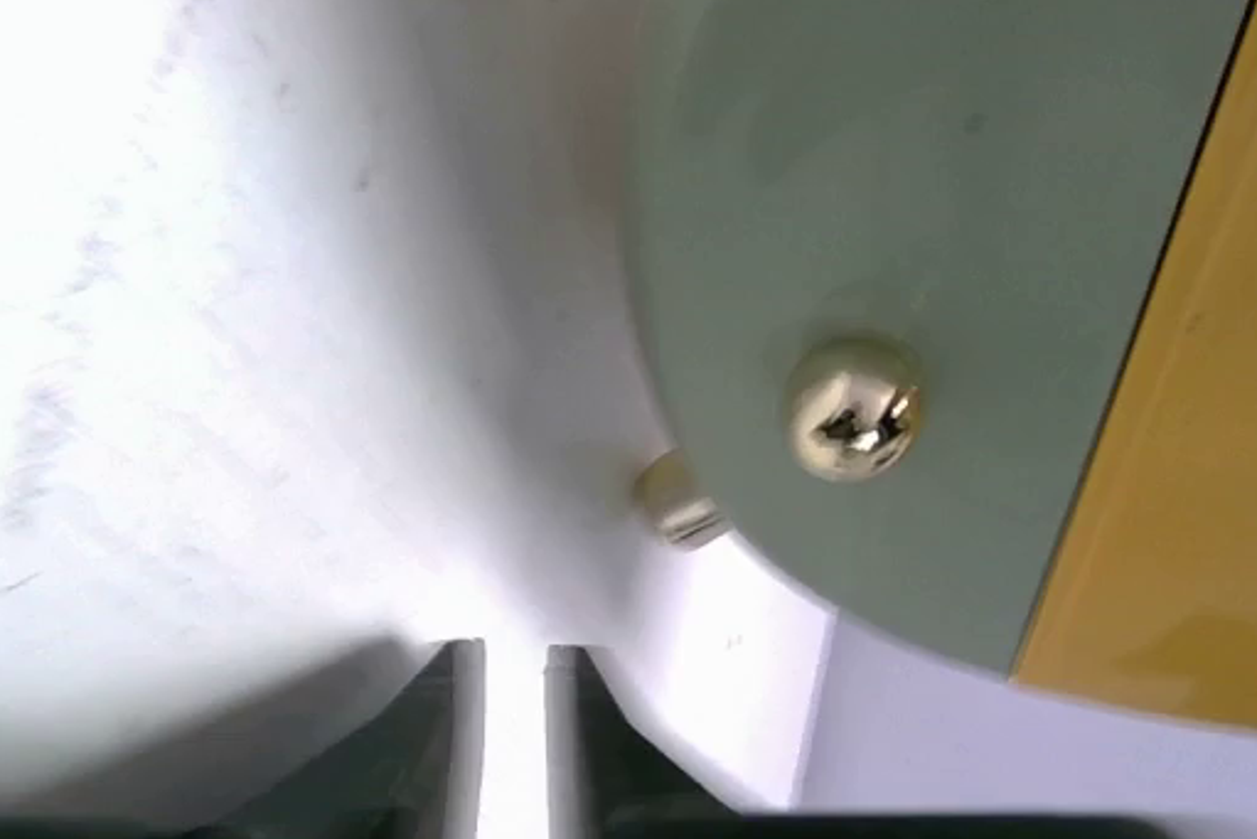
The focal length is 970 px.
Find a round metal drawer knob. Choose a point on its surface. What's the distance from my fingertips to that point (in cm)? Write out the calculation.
Where the fingertips would meet: at (512, 664), depth ≈ 14.9 cm
Round metal drawer knob: at (852, 409), depth ≈ 15.0 cm
Ahead = object depth - fingertip depth = 15.0 - 14.9 = 0.1 cm
Right of the fingertips ≈ 5.3 cm
Down from the fingertips ≈ -3.9 cm
Distance = √(ahead² + right² + down²) = √(0.1² + 5.3² + (-3.9)²) = 6.6 cm
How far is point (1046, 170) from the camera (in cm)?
12.3
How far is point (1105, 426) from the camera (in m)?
0.152
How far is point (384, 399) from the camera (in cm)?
13.8
